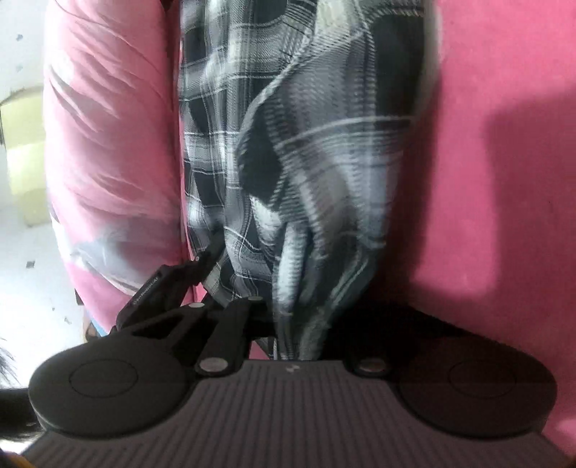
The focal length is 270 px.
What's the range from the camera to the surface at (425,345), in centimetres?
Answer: 6.3 cm
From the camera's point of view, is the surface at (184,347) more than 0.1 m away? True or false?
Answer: false
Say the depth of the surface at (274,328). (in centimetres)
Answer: 9.5 cm
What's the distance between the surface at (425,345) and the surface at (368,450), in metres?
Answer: 0.036 m
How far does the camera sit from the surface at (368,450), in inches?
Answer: 1.4 in
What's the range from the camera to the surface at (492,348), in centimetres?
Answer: 5.7 cm
